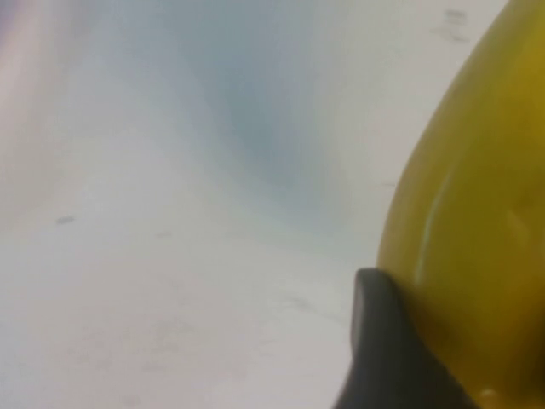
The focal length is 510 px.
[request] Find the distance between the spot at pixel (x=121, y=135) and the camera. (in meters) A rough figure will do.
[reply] About 0.24 m.
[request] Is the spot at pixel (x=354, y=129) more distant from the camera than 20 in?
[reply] Nope
